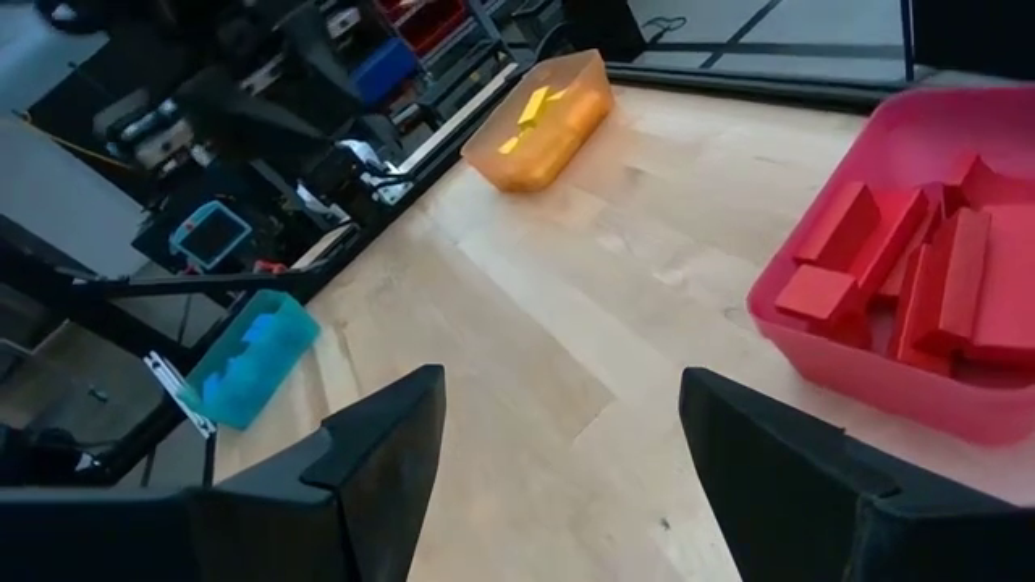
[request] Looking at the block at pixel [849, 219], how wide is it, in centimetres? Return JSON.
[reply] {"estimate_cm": 3.2}
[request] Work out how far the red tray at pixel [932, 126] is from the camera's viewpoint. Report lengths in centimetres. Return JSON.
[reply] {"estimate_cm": 31.4}
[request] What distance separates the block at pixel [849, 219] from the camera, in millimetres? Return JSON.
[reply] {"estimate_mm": 297}
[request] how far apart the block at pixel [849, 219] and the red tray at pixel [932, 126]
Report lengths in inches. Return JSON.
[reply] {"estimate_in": 3.4}
